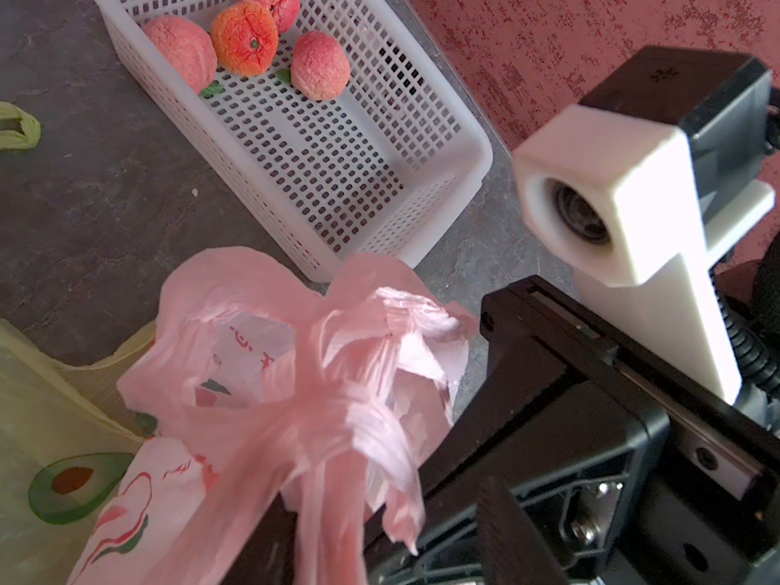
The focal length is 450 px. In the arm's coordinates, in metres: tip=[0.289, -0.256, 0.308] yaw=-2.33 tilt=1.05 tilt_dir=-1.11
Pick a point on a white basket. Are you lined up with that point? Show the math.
White basket: pixel (359, 171)
Spot straight below the gripper: (182, 501)
Offset right in the picture ≈ 0.127 m
Offset up in the picture ≈ 0.314 m
Picture right, in the arm's axes = (cos(yaw), sin(yaw)) = (cos(-2.33), sin(-2.33)) = (-0.688, -0.725)
Picture up, in the arm's axes = (-sin(yaw), cos(yaw)) = (0.725, -0.688)
Move = offset right · picture right + offset up · picture up = 0.127 · (-0.688, -0.725) + 0.314 · (0.725, -0.688) = (0.140, -0.308) m
Goal = tip + move = (0.289, -0.256) + (0.140, -0.308) = (0.429, -0.564) m
Distance to move = √(0.140² + (-0.308)²) = 0.338 m
Lined up (within 0.02 m)? 0.338 ≥ 0.02, so no
